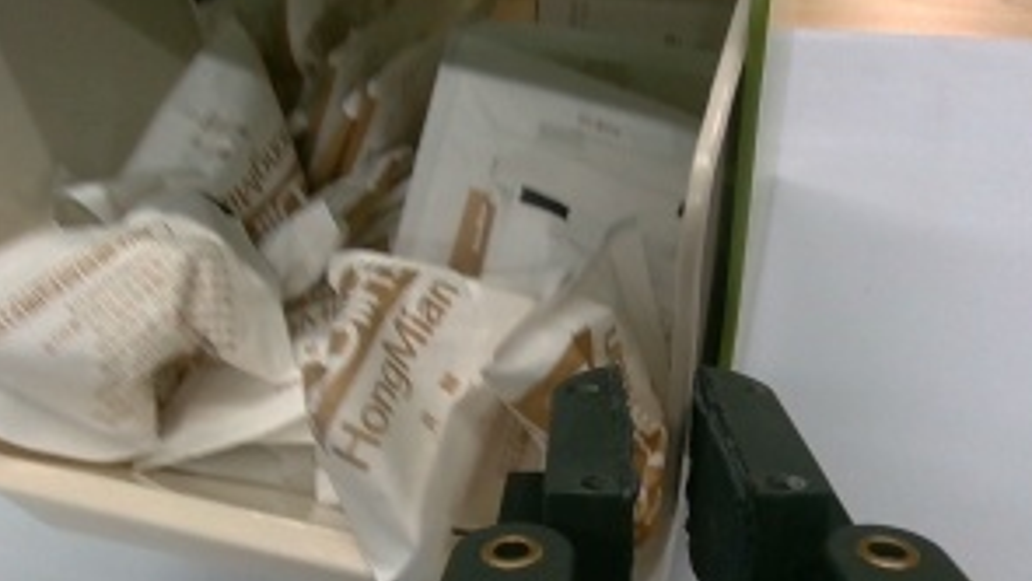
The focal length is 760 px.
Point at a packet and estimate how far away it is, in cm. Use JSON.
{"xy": [57, 337], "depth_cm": 10.9}
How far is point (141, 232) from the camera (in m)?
0.122
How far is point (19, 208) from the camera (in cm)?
13.0
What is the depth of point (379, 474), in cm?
9.4
